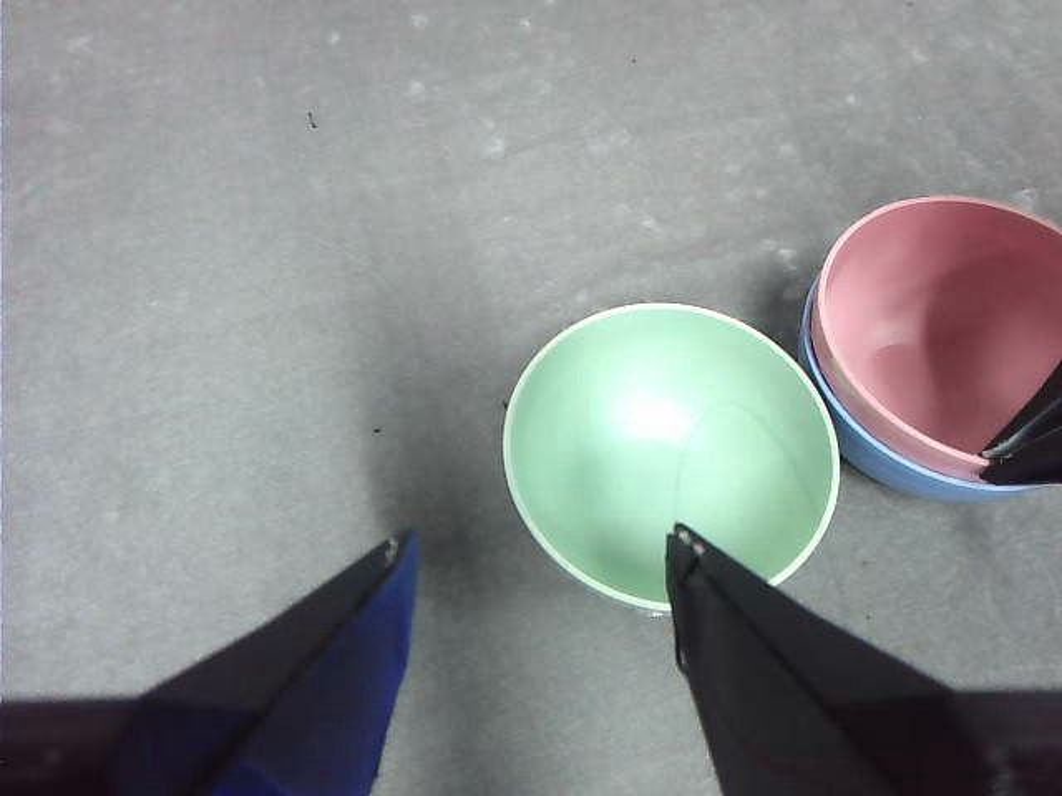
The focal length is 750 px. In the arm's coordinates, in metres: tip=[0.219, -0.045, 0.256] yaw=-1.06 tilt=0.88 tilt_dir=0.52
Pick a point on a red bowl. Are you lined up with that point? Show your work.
Red bowl: at (930, 332)
Where the gripper would land if lowered straight down: (554, 728)
Error right in the picture ≈ 0.215 m
Error up in the picture ≈ 0.200 m
Picture right, in the arm's axes = (cos(yaw), sin(yaw)) = (cos(-1.06), sin(-1.06)) = (0.489, -0.872)
Picture up, in the arm's axes = (-sin(yaw), cos(yaw)) = (0.872, 0.489)
Move = error right × picture right + error up × picture up = 0.215 × (0.489, -0.872) + 0.200 × (0.872, 0.489) = (0.280, -0.090) m
Target = tip + move = (0.219, -0.045) + (0.280, -0.090) = (0.499, -0.135) m
Distance to move = √(0.280² + (-0.090)²) = 0.294 m
Lined up (within 0.02 m)? 0.294 ≥ 0.02, so no
